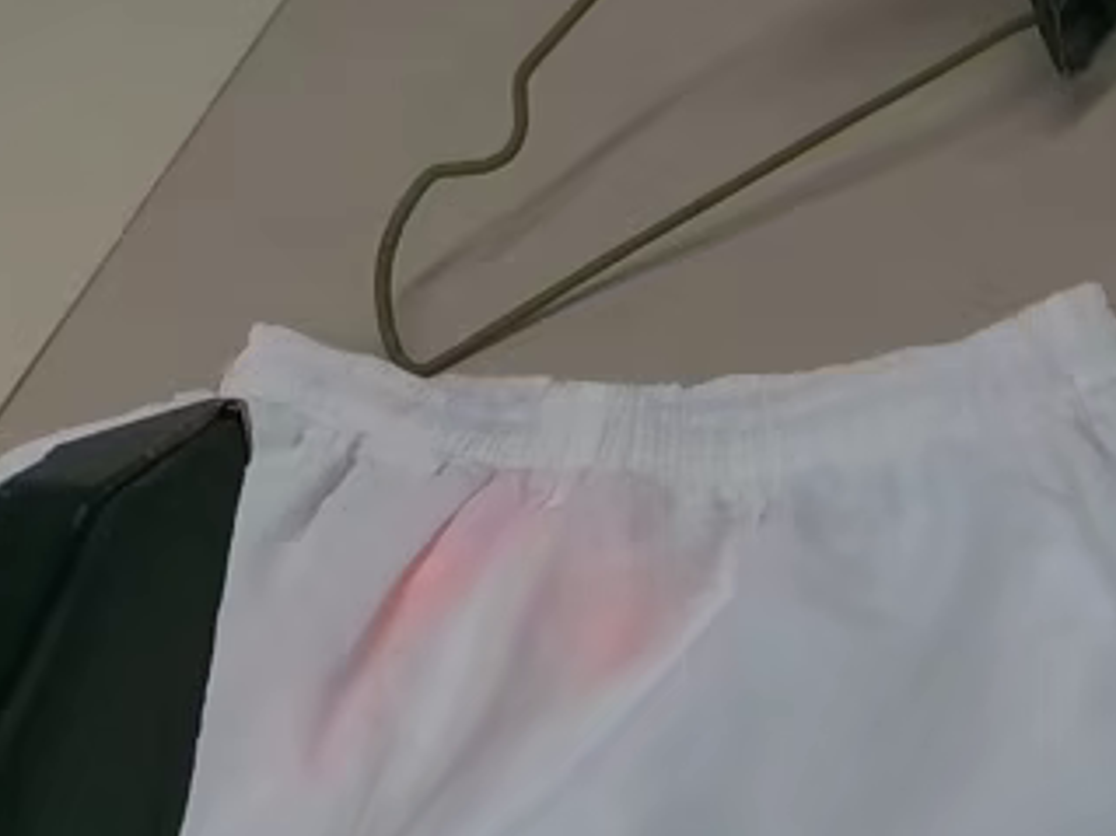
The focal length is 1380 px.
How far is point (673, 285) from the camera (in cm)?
40.4
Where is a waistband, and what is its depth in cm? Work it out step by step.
Position in the image: (746, 428)
Opposite edges: (307, 416), (1110, 375)
Apparent size = sqrt((1110 - 307)^2 + (416 - 375)^2) = 804 px
Physical size: about 21.1 cm
Distance = focal length * physical size / apparent size = 1380 * 21.1 / 804 = 36.2 cm
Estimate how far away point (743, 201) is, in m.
0.422
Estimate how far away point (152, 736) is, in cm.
8.1
